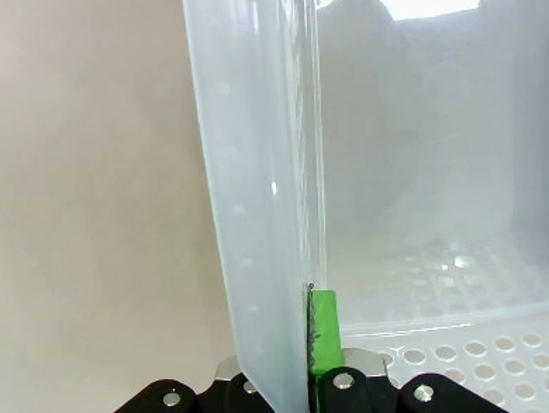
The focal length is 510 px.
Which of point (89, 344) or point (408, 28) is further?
point (89, 344)

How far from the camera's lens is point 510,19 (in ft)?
0.50

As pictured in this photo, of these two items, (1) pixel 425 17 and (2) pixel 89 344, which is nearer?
(1) pixel 425 17

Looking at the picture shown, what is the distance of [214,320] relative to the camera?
0.23 m

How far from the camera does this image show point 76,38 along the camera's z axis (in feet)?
0.57

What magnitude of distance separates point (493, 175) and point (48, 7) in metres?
0.18

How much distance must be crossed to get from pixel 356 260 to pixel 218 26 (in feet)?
0.49

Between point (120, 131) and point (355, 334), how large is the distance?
133mm

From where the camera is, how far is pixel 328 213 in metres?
0.20

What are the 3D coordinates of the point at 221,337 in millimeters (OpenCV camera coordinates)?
(-25, 62, 234)

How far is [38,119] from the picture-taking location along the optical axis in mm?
191

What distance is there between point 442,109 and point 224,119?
121mm

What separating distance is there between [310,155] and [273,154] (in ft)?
0.34

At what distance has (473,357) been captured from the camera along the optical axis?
20.5 centimetres

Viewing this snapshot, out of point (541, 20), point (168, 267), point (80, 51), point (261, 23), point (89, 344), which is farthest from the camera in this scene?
point (89, 344)

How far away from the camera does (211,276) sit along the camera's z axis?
217mm

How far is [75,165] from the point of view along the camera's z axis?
0.654 ft

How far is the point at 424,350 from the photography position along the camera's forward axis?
21.2cm

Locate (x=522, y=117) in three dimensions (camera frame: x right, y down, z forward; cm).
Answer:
(9.0, -3.1, 16.8)

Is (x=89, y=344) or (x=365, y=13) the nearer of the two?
(x=365, y=13)

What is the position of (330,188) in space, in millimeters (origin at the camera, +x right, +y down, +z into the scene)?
(21, -7, 190)

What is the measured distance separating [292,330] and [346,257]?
0.11 meters

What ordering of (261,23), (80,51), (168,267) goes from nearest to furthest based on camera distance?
(261,23), (80,51), (168,267)
